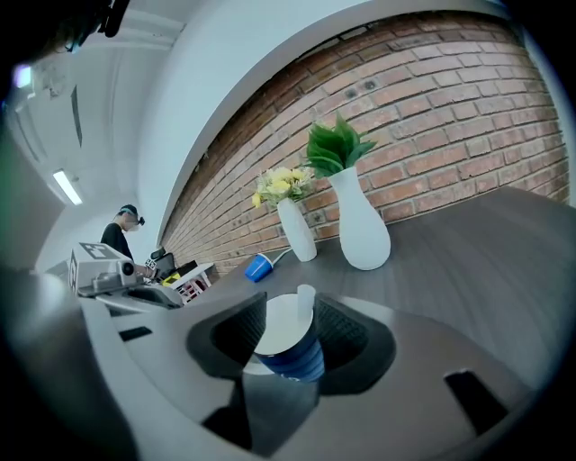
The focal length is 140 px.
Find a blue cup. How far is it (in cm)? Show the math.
Location: (261, 266)
Edge pixels: (248, 278), (268, 258)
Size in pixels = sqrt((268 - 248)^2 + (278 - 258)^2) = 28 px
Physical size: about 9.2 cm
Depth = focal length * physical size / size in pixels = 140 * 9.2 / 28 = 46.0 cm
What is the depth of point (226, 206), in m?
0.777
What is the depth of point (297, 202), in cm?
54.3
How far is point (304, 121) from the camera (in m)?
0.412
